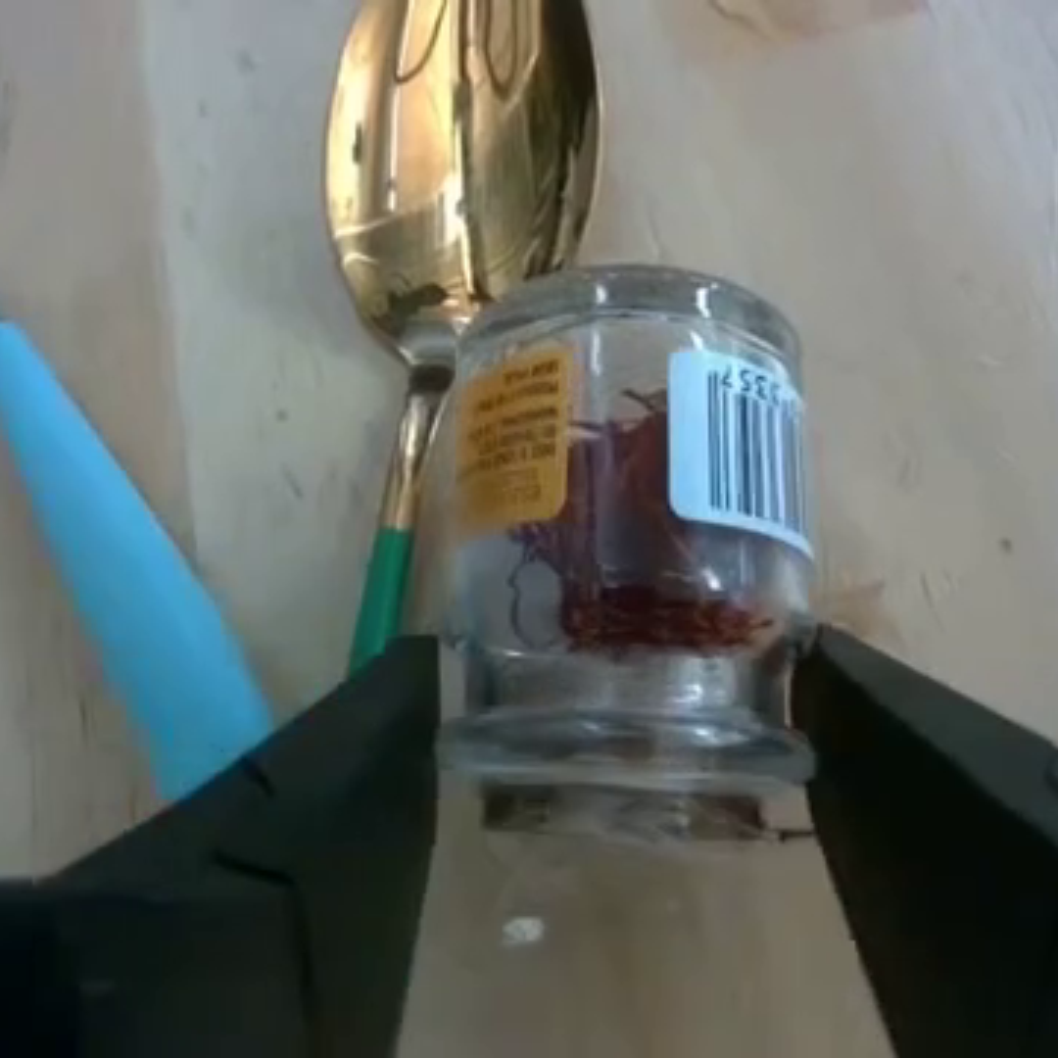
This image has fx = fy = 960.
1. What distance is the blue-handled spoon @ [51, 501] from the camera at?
134 mm
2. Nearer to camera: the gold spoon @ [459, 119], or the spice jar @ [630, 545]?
the spice jar
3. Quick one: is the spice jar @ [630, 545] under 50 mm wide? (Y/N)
Y
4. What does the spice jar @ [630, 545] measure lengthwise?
57 mm
